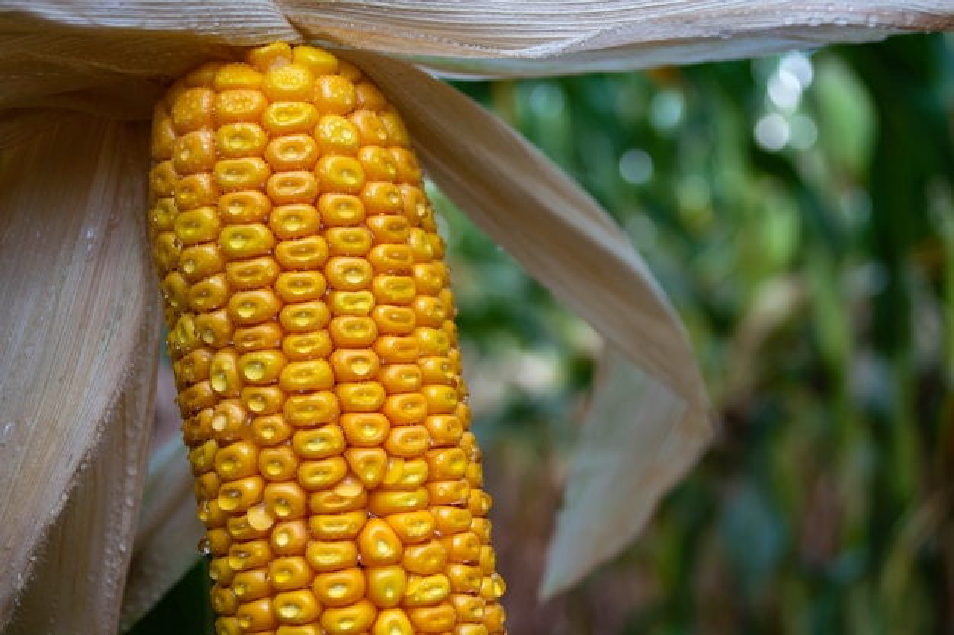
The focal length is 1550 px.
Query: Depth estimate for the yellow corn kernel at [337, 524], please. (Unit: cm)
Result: Close to 22.6 centimetres.
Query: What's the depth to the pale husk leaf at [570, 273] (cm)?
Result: Maybe 28.5 centimetres.
